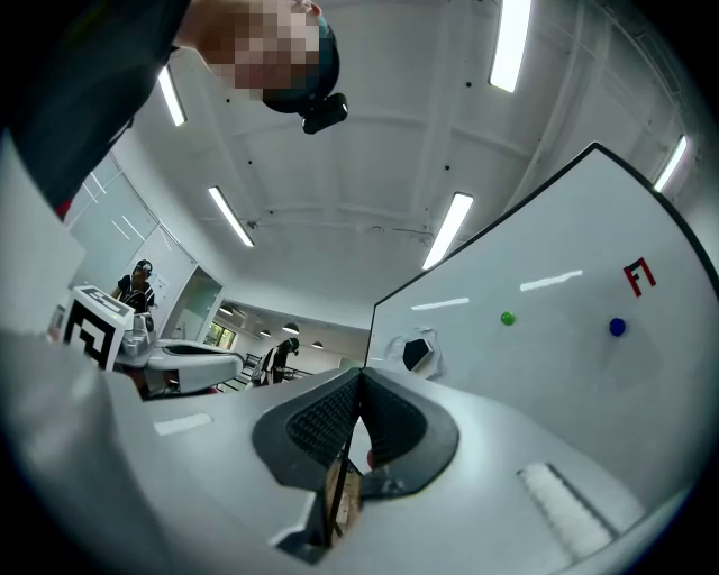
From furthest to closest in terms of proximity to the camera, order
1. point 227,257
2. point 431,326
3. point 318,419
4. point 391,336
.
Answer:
1. point 227,257
2. point 391,336
3. point 431,326
4. point 318,419

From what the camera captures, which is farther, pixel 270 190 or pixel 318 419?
pixel 270 190

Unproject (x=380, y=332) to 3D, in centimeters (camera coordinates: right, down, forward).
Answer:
(9.4, 26.5, 87.9)

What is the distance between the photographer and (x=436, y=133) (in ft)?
5.00

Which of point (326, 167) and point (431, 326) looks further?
point (326, 167)

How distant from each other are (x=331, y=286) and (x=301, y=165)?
8.186 ft

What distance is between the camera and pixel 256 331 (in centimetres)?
522.5

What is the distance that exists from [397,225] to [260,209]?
282.2cm

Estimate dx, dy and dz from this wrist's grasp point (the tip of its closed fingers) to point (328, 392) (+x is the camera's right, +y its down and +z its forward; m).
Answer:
(-0.010, 0.001, -0.032)

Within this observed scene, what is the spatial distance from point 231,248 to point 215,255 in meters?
0.49

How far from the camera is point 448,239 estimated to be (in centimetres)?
182.5

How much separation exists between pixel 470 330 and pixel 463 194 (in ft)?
4.93

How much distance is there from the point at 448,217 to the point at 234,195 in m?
3.87

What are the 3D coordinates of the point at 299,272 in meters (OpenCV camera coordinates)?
(-1.527, -0.266, 3.936)

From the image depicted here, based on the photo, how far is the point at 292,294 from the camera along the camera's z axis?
371.5 centimetres

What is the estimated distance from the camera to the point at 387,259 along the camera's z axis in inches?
145.09

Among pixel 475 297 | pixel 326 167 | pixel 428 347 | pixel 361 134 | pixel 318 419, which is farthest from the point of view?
pixel 326 167

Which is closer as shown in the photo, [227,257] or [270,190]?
[270,190]

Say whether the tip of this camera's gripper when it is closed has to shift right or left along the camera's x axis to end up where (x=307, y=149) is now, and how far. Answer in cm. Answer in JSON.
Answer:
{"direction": "left", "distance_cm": 79.6}

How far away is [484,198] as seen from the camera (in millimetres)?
2027

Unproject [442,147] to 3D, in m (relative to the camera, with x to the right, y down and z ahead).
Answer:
(0.986, -1.689, 1.656)

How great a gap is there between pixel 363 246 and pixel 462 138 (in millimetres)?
2498

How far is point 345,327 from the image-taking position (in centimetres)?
354.7

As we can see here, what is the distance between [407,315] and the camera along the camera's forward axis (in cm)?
71.7

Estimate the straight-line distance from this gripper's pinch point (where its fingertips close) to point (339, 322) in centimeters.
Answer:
352.4

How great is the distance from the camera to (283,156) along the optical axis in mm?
2113

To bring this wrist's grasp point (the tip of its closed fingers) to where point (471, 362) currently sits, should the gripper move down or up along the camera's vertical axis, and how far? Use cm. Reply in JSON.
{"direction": "down", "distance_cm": 14.8}
